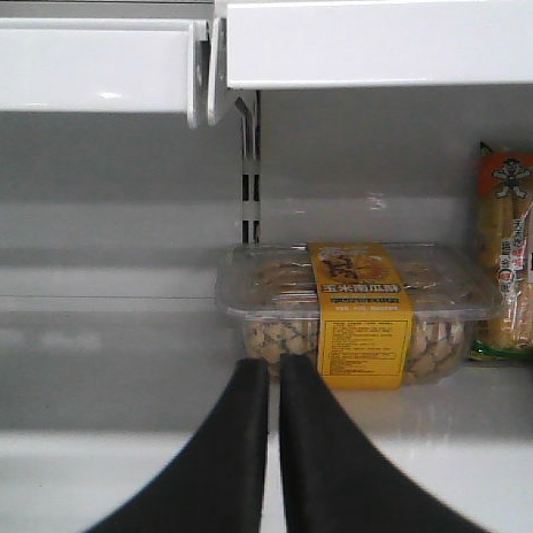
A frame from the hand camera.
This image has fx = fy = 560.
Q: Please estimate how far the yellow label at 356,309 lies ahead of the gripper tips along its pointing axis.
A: 305 mm
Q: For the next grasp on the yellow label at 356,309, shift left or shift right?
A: Right
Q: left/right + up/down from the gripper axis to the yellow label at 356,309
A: 72 mm to the right, 129 mm down
